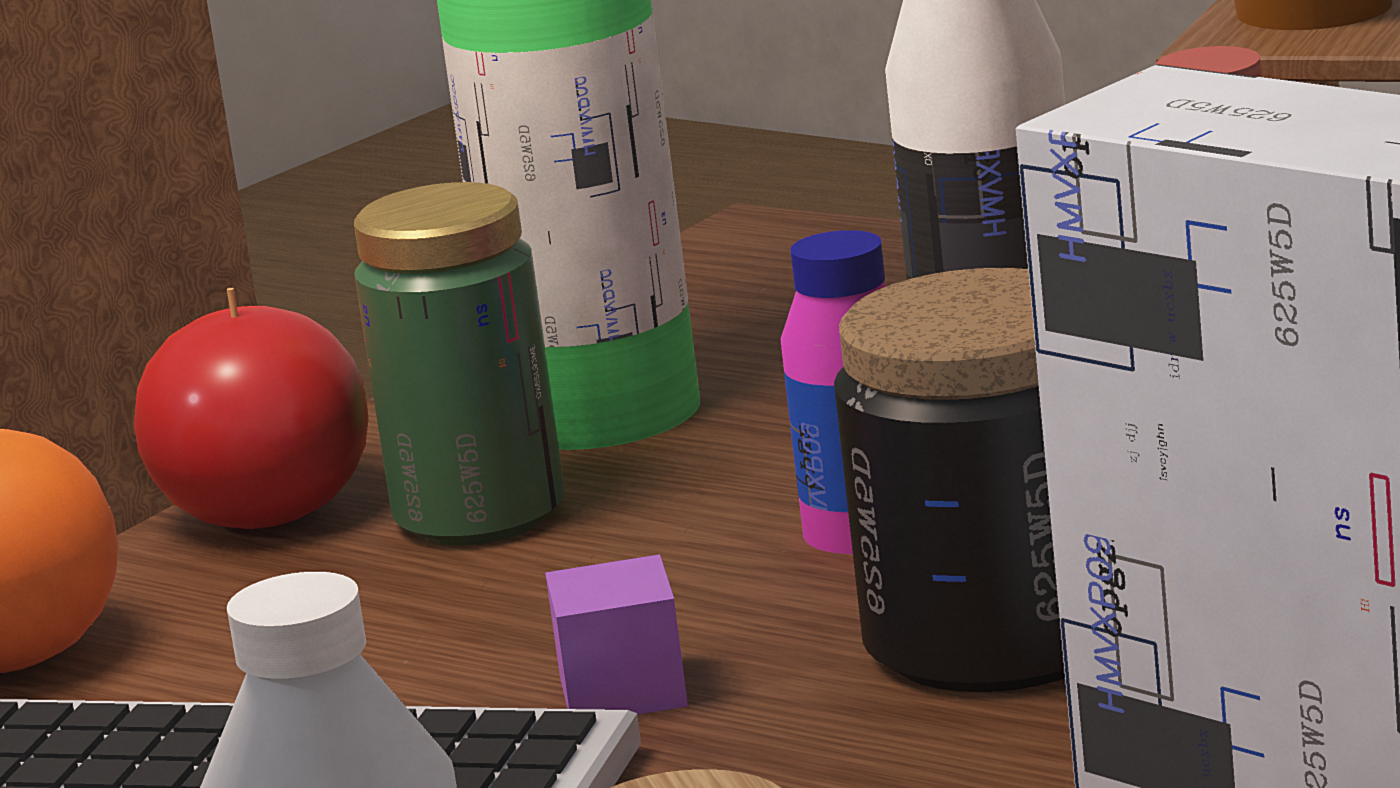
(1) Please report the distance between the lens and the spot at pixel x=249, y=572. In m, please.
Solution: Along the camera's viewing axis, the spot at pixel x=249, y=572 is 1.30 m out.
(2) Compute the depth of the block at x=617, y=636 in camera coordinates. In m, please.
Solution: Along the camera's viewing axis, the block at x=617, y=636 is 1.15 m out.
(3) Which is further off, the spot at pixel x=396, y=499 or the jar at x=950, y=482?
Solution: Between the spot at pixel x=396, y=499 and the jar at x=950, y=482, the greater distance from the camera belongs to the spot at pixel x=396, y=499.
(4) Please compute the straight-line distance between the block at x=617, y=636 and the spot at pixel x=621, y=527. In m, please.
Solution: The vector from the block at x=617, y=636 to the spot at pixel x=621, y=527 has a length of 0.16 m.
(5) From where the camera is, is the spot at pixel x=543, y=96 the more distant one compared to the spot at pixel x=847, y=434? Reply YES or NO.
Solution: YES.
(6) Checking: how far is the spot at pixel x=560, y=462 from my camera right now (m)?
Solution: Looking through the camera, the spot at pixel x=560, y=462 is about 1.32 m away.
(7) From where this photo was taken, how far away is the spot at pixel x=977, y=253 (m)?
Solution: In this image, the depth of the spot at pixel x=977, y=253 is roughly 1.28 m.
